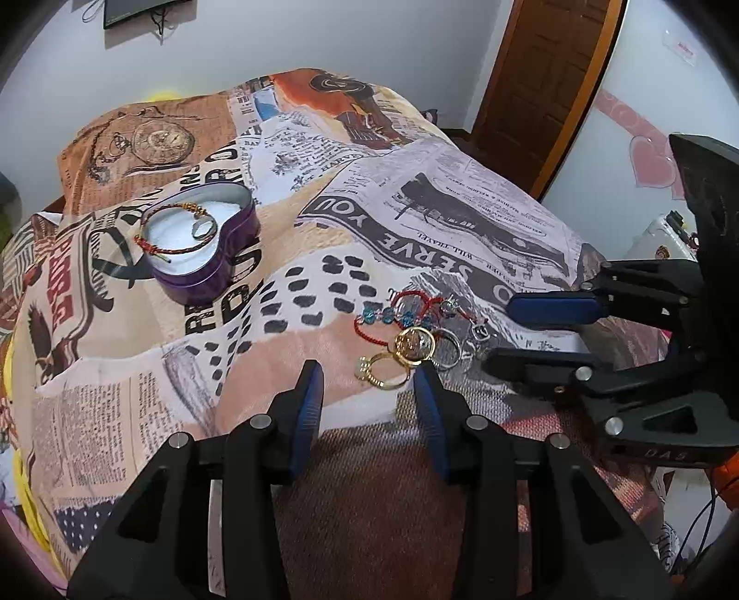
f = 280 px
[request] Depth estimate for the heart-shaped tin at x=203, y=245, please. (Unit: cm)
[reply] about 17.2 centimeters
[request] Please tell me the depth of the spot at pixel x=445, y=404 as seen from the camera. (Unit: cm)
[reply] about 8.8 centimeters
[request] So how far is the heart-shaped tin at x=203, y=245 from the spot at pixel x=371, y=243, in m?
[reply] about 0.118 meters
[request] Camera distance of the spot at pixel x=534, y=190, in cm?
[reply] about 108.1 centimeters
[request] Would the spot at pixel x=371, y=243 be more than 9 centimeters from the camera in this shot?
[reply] yes
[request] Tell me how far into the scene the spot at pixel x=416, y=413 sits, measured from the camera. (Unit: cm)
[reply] about 10.9 centimeters
